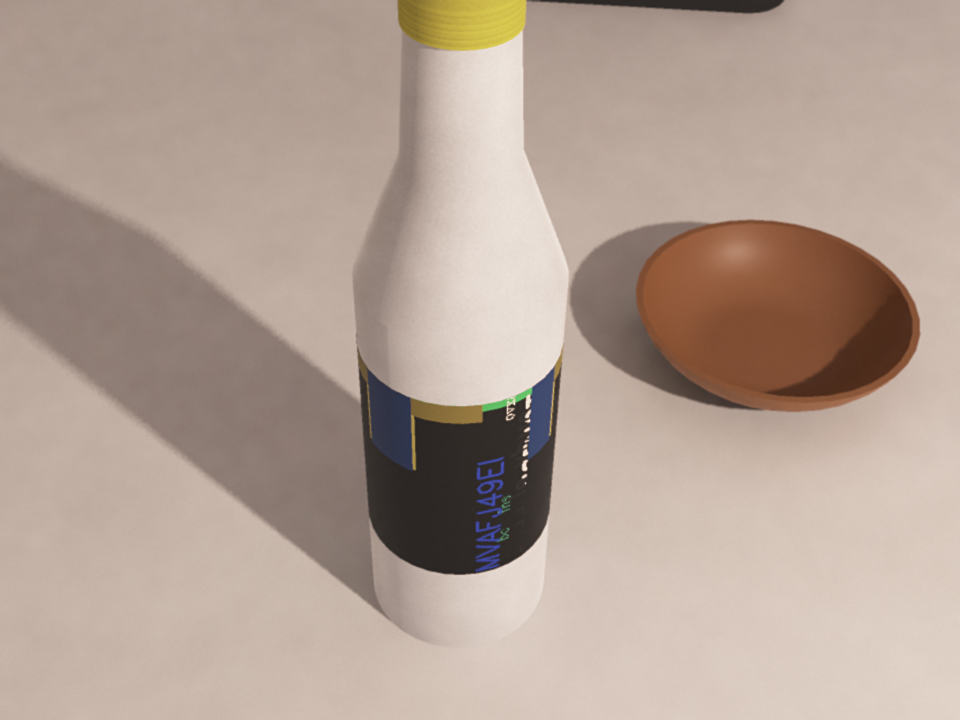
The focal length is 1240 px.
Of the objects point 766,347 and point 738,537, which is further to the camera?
point 766,347

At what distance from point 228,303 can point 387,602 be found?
183 mm

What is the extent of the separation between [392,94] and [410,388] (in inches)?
14.56

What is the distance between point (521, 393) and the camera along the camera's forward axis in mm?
342

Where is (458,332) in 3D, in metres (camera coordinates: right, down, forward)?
(-0.006, -0.007, 0.321)

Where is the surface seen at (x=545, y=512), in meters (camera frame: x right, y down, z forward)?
(0.021, 0.049, 0.397)

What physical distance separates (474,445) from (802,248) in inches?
10.00

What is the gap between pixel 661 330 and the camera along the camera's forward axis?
0.51 m

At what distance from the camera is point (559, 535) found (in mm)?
452

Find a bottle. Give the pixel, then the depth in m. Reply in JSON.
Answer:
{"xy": [460, 336], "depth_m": 0.321}

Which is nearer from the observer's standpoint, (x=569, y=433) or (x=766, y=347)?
(x=569, y=433)

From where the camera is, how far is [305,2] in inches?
29.47

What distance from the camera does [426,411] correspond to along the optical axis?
0.34m

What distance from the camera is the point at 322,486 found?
0.47 metres

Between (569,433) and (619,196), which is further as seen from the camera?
(619,196)

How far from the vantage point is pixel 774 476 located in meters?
0.47

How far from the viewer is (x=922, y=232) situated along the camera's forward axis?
589 millimetres

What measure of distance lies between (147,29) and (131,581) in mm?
401
